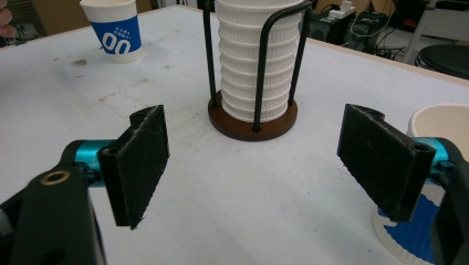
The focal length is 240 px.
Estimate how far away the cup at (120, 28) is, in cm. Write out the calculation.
Actual size ≈ 6.5 cm
Edges: (95, 32), (138, 26)
Size in pixels = √((138 − 95)² + (32 − 26)²) = 43 px
Depth = focal length × actual size / size in pixels = 240 × 6.5 / 43 = 36.3 cm
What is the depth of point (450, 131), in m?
0.150
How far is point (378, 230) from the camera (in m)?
0.174
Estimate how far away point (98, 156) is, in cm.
7.0
